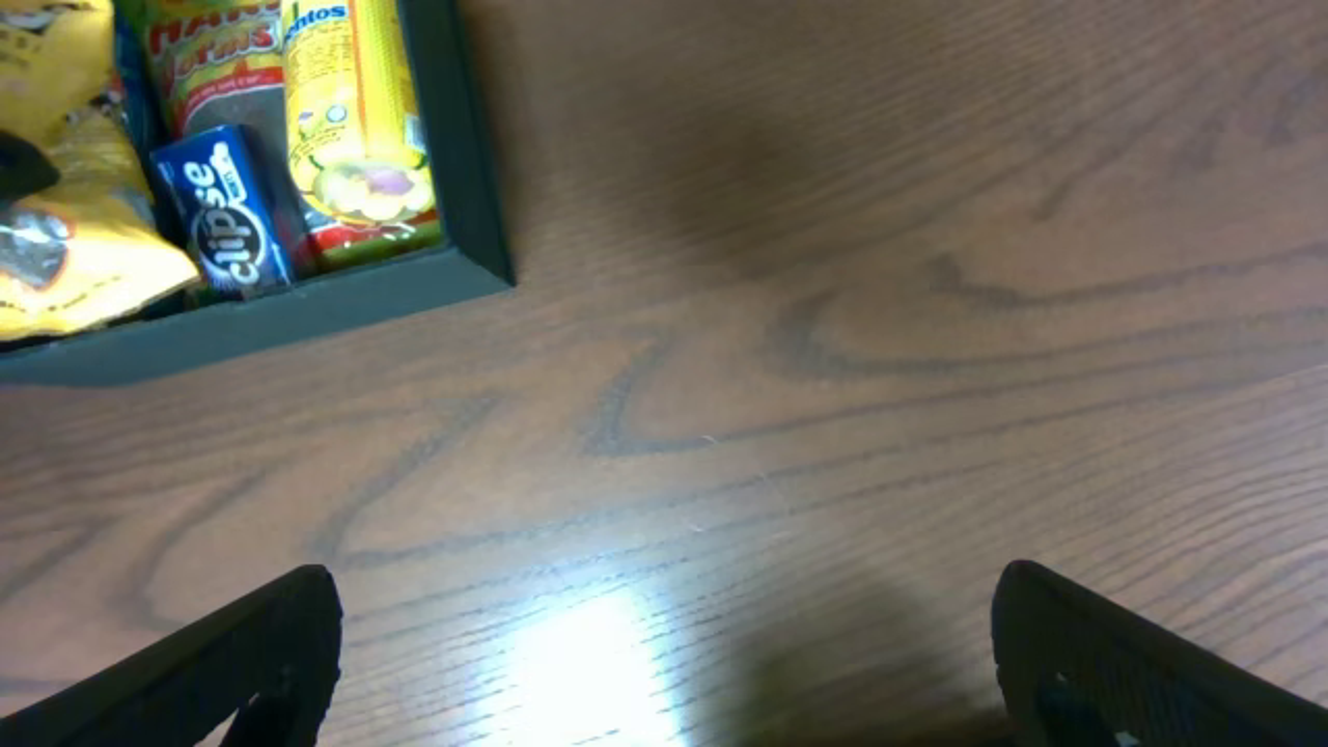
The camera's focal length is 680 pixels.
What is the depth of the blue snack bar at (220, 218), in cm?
27.9
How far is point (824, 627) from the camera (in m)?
0.297
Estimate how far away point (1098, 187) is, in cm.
30.4
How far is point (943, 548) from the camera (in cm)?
29.7
